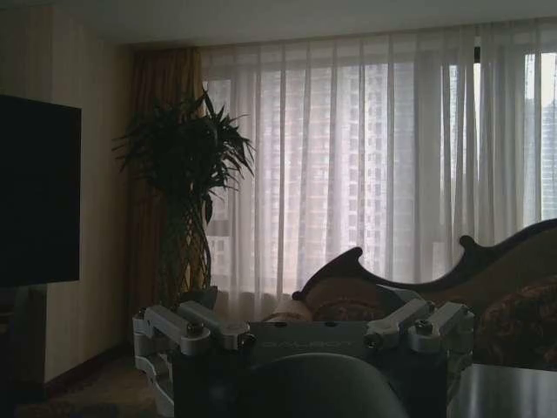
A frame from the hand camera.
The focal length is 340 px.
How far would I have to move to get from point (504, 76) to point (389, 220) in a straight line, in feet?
4.0
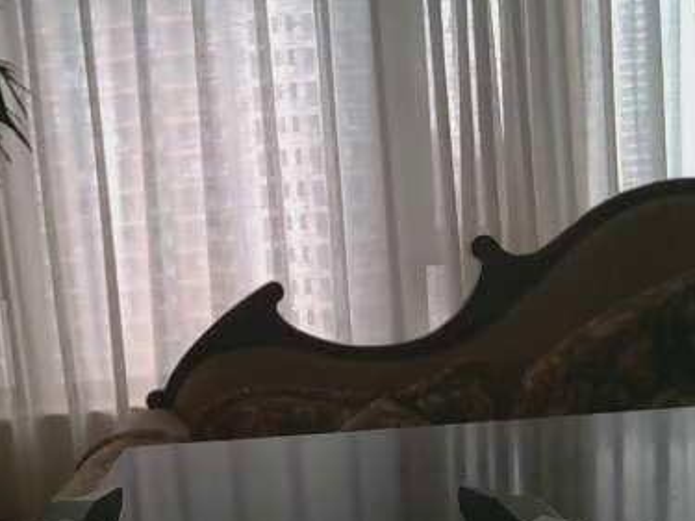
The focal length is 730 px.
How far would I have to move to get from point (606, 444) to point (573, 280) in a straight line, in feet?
4.5
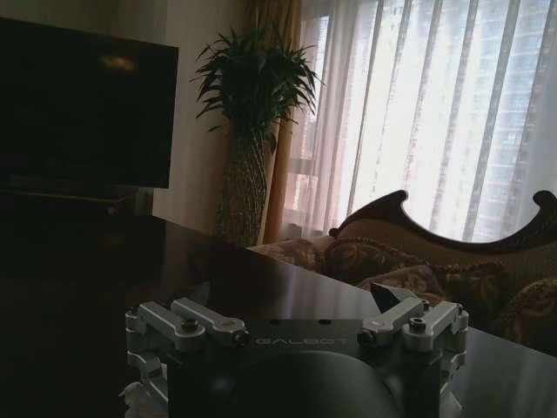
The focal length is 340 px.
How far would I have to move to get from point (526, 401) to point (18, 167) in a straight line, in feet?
8.5
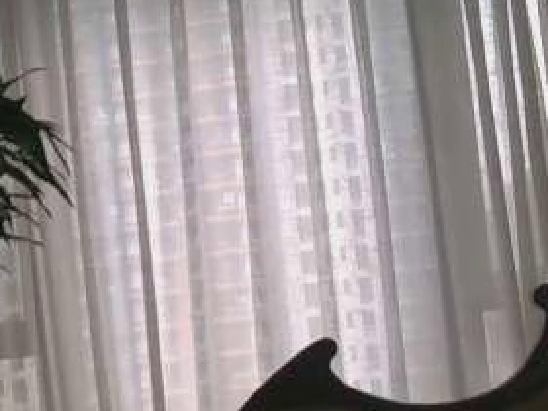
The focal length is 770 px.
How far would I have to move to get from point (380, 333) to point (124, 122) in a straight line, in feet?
3.5
